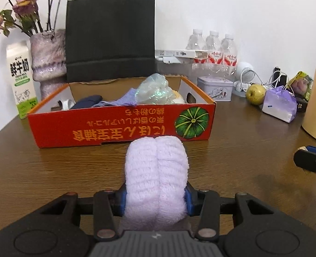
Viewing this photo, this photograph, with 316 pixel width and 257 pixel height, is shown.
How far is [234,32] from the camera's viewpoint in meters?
0.526

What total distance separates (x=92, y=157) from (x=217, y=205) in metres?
0.216

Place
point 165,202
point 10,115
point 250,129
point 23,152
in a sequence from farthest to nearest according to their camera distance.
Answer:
point 10,115 > point 250,129 > point 23,152 > point 165,202

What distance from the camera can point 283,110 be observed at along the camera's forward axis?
0.391 metres

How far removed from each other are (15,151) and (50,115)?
0.132 m

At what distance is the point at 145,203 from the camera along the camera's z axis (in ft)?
0.344

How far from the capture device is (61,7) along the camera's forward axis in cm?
40.7

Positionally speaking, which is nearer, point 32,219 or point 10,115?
point 32,219

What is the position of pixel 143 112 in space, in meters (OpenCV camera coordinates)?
(-0.021, -0.024, 0.256)

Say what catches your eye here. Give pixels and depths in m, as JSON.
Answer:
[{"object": "black paper bag", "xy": [109, 34], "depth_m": 0.398}, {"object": "pear", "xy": [254, 93], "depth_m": 0.465}, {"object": "tin", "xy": [216, 90], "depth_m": 0.481}, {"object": "crumpled plastic bag", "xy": [155, 90], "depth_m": 0.254}, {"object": "purple pouch", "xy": [278, 105], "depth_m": 0.398}, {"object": "red cardboard box", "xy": [120, 127], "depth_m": 0.265}]

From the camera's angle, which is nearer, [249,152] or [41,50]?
[249,152]

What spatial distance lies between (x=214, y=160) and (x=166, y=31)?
459mm

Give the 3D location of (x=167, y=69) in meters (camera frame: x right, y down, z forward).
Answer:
(0.026, -0.170, 0.477)

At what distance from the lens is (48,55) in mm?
376

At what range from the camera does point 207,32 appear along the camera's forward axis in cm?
52.2

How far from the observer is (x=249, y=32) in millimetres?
528

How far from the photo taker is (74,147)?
0.891ft

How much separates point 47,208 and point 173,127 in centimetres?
22.6
